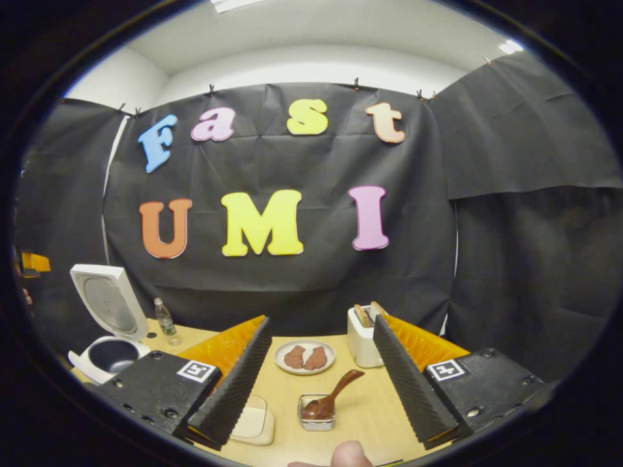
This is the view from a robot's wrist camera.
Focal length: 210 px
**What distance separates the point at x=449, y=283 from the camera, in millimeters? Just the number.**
881

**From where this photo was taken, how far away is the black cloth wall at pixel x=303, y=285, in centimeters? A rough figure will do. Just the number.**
88

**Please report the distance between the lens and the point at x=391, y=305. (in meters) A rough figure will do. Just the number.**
0.89

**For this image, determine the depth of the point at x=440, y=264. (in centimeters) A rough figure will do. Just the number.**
89

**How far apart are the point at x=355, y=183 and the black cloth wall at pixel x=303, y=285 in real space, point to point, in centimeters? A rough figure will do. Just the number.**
57

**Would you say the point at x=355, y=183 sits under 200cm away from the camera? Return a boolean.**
True

